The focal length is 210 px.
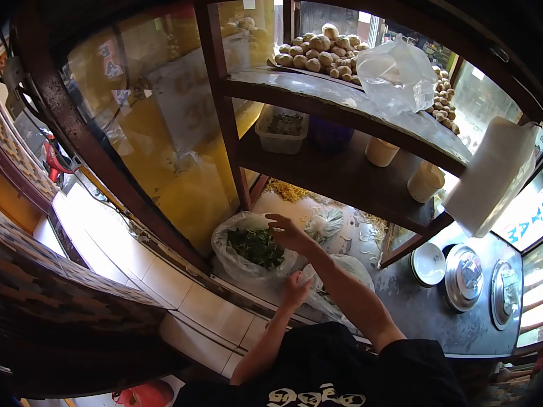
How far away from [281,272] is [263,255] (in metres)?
0.076

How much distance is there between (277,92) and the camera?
11.74 inches

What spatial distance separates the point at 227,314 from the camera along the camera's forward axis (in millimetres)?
1236

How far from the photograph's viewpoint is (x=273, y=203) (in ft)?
2.571

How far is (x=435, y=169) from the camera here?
1.301 ft

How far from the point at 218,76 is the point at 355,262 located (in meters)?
0.526

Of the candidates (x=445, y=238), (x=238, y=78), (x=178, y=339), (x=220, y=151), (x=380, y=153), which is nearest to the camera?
(x=238, y=78)

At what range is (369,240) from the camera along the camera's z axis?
69.2cm

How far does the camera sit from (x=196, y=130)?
0.417 m

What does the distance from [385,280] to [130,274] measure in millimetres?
1668

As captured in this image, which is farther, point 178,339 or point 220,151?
point 178,339

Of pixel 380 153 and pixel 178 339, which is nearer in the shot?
pixel 380 153

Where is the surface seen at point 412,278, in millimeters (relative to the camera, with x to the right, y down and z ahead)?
(515, 273, 603)

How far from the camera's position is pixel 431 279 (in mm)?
520

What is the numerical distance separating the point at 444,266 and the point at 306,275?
1.807 ft

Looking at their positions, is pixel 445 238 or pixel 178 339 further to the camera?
pixel 178 339

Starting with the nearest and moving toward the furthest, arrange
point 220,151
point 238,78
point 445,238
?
point 238,78, point 220,151, point 445,238

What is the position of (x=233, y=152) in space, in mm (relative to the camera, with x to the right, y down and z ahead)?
(-92, -125, 492)

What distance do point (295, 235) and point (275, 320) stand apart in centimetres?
19.8

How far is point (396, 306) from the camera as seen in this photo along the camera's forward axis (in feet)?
1.802

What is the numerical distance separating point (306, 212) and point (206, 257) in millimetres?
385

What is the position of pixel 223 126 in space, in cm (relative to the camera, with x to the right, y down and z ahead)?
(-10.5, -16.9, 42.6)

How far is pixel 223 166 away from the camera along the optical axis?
1.936 feet
